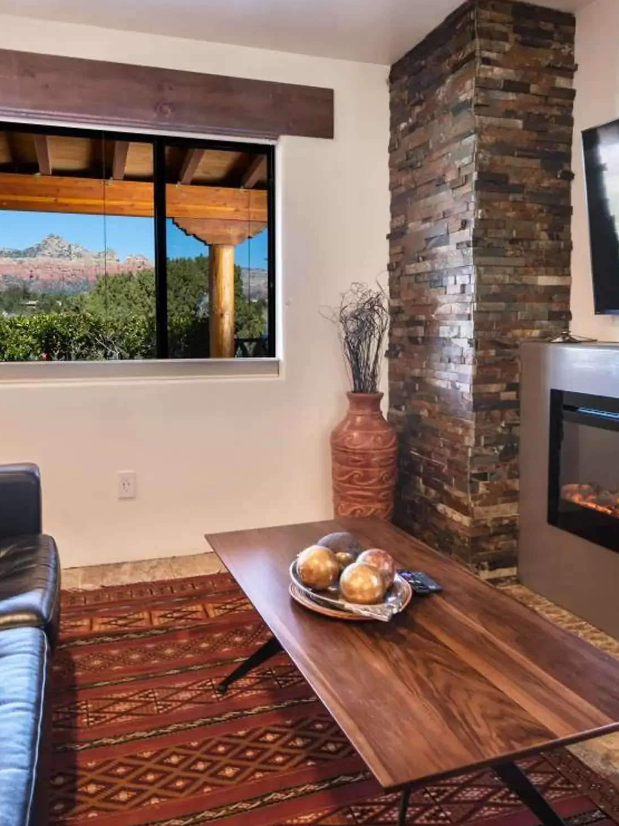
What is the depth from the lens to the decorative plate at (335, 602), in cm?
159.4
